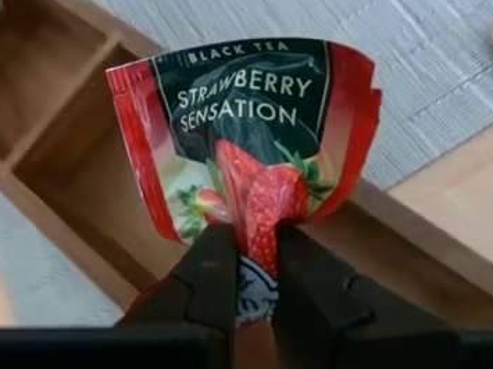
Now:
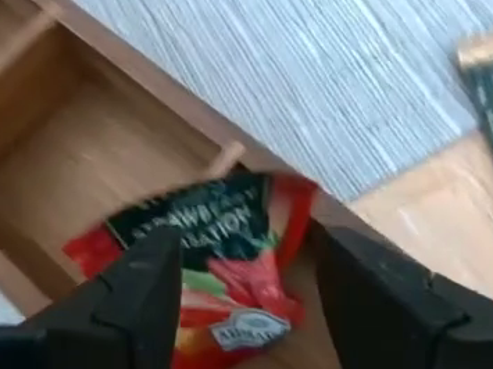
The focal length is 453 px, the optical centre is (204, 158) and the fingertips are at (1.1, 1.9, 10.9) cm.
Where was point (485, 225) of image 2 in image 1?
out of view
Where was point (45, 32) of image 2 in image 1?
[110, 56]
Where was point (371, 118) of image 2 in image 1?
[412, 108]
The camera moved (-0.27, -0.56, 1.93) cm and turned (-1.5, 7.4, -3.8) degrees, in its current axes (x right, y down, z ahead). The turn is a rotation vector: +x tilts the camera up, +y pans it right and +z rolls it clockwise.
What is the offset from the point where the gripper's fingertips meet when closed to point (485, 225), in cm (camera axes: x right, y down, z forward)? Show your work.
In image 1: out of view, so can't triangulate
Estimated depth ≈ 16.2 cm
Right of the camera ≈ 10.2 cm
Down from the camera ≈ 2.4 cm
From the fingertips = (right, down, depth) − fingertips = (10.2, 2.4, 16.2) − (1.1, 1.9, 10.9) = (9.1, 0.5, 5.3) cm
Between the fingers? no
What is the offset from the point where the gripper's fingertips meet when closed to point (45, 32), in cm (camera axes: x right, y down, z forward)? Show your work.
In image 1: (110, 56)
Lens distortion: small, but there's too little parallax to triangulate reliably
Estimated depth ≈ 15.2 cm
Right of the camera = (x − centre x) × depth / focal length = (45 − 204) × 15.2 / 453 = -5.3 cm
Down from the camera = (y − centre y) × depth / focal length = (32 − 158) × 15.2 / 453 = -4.2 cm
From the fingertips = (right, down, depth) − fingertips = (-5.3, -4.2, 15.2) − (1.1, 1.9, 10.9) = (-6.4, -6.1, 4.3) cm
Between the fingers? no
